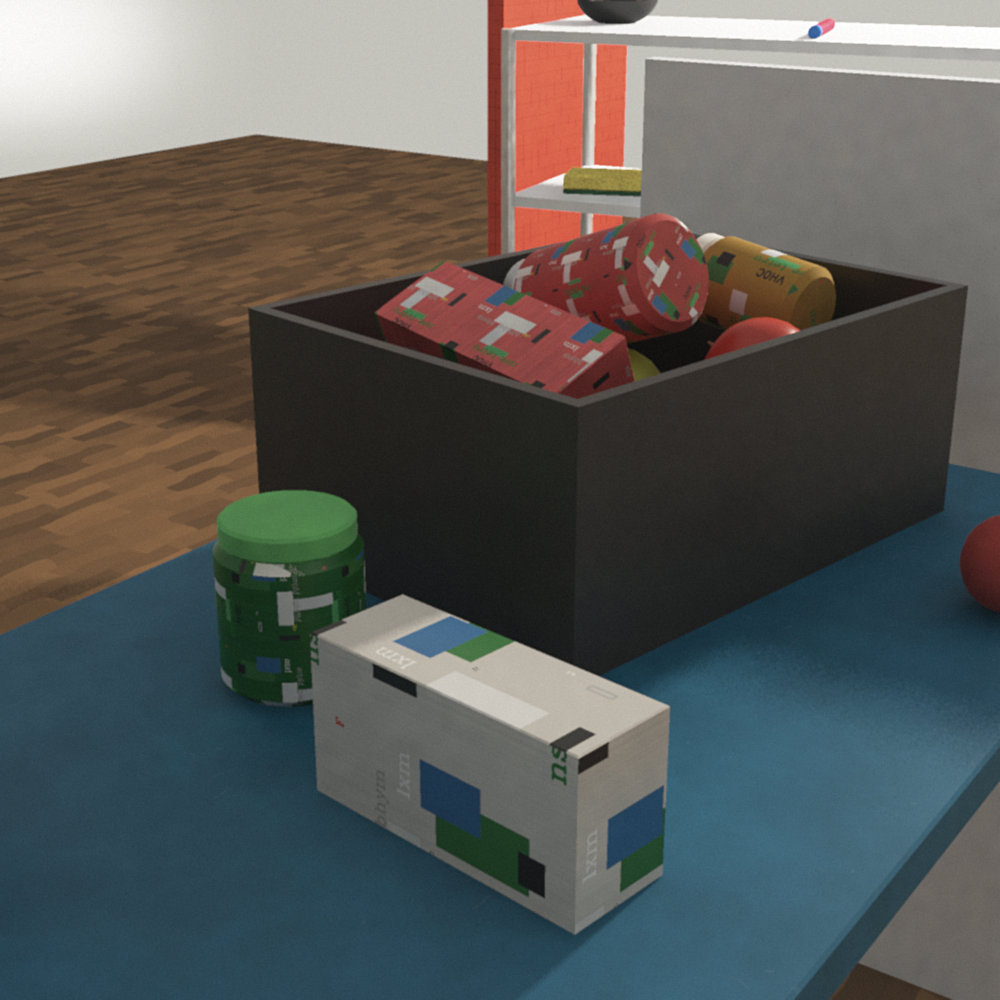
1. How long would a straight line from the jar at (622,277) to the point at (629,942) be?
504 mm.
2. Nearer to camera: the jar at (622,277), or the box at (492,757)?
The box.
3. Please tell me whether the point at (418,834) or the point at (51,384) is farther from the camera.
The point at (51,384).
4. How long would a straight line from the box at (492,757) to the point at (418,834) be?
79 mm.
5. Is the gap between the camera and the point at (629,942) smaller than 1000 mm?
Yes.
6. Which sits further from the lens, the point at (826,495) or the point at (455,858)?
The point at (826,495).
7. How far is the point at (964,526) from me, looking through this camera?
1145 mm.
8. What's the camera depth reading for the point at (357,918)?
710 mm.
